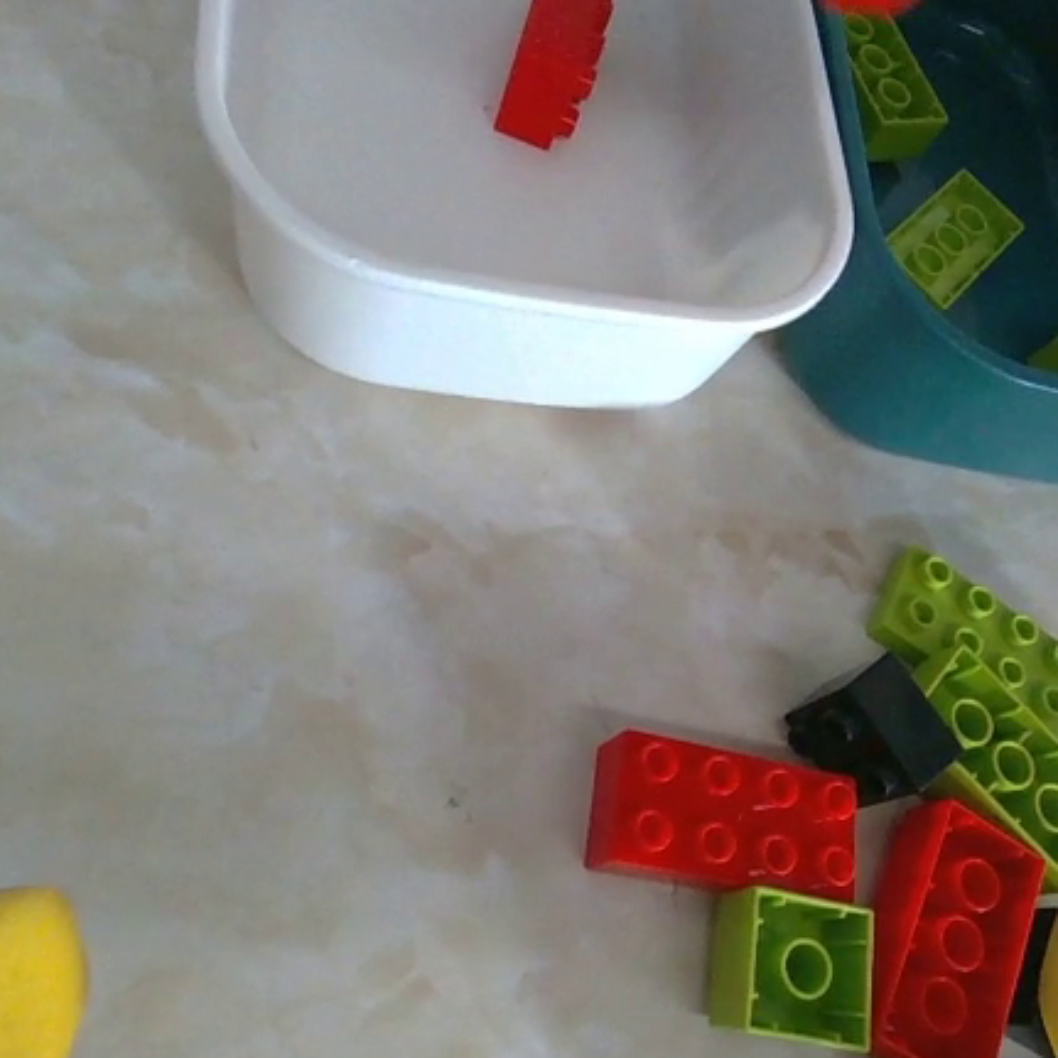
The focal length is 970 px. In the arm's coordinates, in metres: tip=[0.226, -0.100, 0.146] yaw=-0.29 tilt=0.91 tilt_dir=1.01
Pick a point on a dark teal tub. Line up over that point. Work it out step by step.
Dark teal tub: pixel (1015, 425)
Spot straight below the gripper: (356, 979)
Error right in the image: about 0.167 m
Error up in the image: about 0.148 m
Image right, in the arm's axes = (cos(yaw), sin(yaw)) = (cos(-0.29), sin(-0.29)) = (0.958, -0.286)
Image up, in the arm's axes = (-sin(yaw), cos(yaw)) = (0.286, 0.958)
Move = error right * image right + error up * image up = 0.167 * (0.958, -0.286) + 0.148 * (0.286, 0.958) = (0.202, 0.094) m
Target = tip + move = (0.226, -0.100) + (0.202, 0.094) = (0.428, -0.006) m
Distance to move = sqrt(0.202^2 + 0.094^2) = 0.223 m
Lined up before moving (within 0.02 m)? 0.223 >= 0.02, so no
